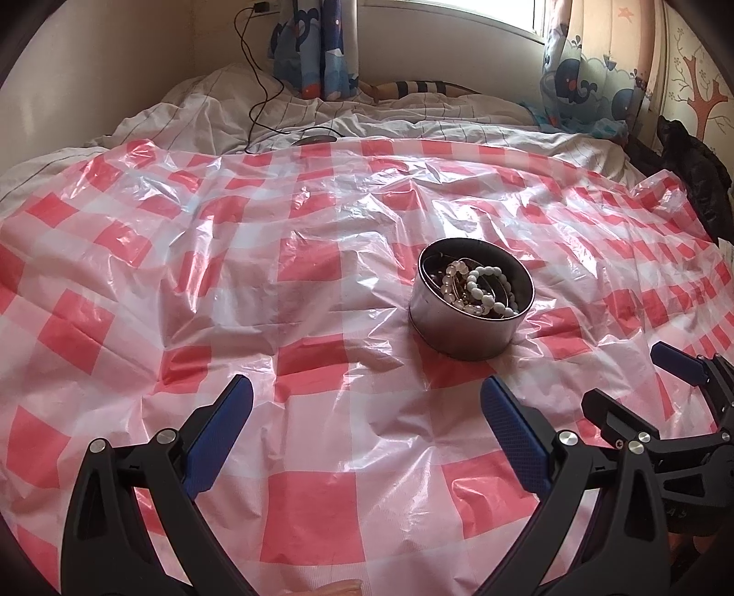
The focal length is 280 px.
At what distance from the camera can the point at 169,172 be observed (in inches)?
13.54

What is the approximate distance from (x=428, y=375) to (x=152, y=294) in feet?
0.82

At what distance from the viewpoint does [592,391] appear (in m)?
0.11

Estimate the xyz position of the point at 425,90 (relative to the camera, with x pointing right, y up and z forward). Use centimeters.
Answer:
(20.9, 72.4, 77.0)

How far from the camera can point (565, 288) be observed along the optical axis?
9.52 inches

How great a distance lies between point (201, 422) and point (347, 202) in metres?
0.29

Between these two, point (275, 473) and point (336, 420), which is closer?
point (275, 473)

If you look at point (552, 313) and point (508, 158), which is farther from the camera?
point (508, 158)

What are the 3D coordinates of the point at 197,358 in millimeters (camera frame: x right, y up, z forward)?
(-136, -48, 197)

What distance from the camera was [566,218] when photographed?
36.0 centimetres

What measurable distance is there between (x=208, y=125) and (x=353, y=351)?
620 mm

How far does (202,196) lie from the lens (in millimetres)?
346

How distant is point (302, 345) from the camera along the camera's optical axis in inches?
8.26

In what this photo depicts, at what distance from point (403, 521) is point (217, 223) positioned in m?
0.33

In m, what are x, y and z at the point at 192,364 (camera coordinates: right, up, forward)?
(-0.138, -0.053, 0.193)

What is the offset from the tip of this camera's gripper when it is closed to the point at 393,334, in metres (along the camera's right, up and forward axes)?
(0.022, 0.008, 0.079)

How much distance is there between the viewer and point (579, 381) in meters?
0.18

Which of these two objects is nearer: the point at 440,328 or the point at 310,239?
the point at 440,328

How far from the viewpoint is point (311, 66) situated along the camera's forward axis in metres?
0.59

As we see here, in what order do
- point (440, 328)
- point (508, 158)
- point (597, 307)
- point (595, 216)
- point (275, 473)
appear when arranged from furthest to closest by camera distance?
point (508, 158)
point (595, 216)
point (597, 307)
point (440, 328)
point (275, 473)

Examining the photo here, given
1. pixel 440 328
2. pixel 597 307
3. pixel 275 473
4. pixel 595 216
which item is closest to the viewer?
pixel 275 473

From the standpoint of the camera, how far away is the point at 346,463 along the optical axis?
138mm

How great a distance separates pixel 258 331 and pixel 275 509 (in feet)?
0.45

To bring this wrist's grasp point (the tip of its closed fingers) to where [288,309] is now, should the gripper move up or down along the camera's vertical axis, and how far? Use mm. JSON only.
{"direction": "up", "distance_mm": 26}

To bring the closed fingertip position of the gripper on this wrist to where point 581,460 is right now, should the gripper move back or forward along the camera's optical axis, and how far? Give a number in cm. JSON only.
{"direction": "back", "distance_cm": 8.2}

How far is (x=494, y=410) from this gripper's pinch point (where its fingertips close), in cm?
6.2

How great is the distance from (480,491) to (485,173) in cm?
45.0
